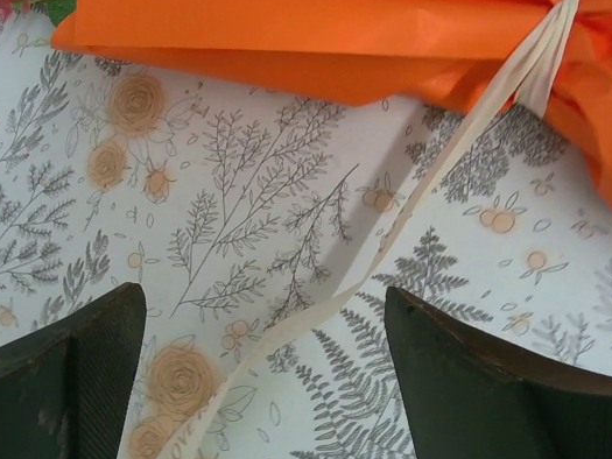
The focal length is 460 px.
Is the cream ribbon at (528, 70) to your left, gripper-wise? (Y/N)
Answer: N
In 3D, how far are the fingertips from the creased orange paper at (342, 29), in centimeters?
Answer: Roughly 11.2 cm.
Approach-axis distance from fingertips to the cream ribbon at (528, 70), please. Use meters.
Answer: Roughly 0.099 m ahead of the tips.
